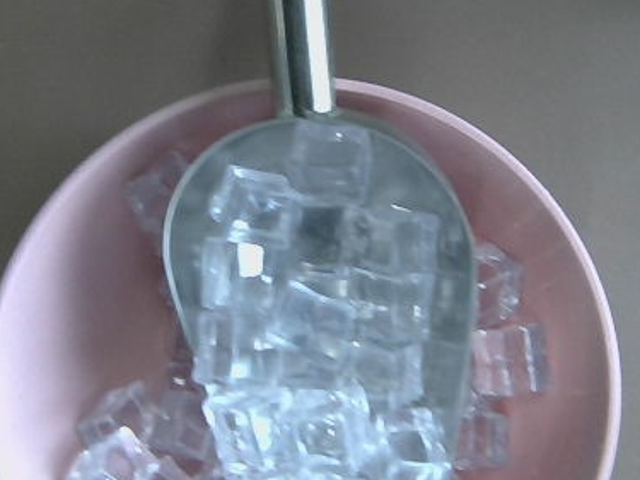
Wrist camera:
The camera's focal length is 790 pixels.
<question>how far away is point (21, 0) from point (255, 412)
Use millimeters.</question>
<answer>The 3D distance between point (255, 412) and point (21, 0) comes to 216mm.</answer>
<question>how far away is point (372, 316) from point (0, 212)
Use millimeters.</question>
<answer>The 3D distance between point (0, 212) and point (372, 316) comes to 188mm.</answer>
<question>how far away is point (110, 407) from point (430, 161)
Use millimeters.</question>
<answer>The 3D distance between point (430, 161) and point (110, 407) comes to 151mm.</answer>
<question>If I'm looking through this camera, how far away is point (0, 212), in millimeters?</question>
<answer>Point (0, 212) sits 349mm from the camera.</answer>
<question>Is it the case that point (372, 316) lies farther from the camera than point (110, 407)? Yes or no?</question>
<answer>No.</answer>
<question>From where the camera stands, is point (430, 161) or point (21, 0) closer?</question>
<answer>Checking point (430, 161) against point (21, 0), the one with less depth is point (430, 161).</answer>
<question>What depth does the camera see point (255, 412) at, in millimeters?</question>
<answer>The image puts point (255, 412) at a depth of 257mm.</answer>
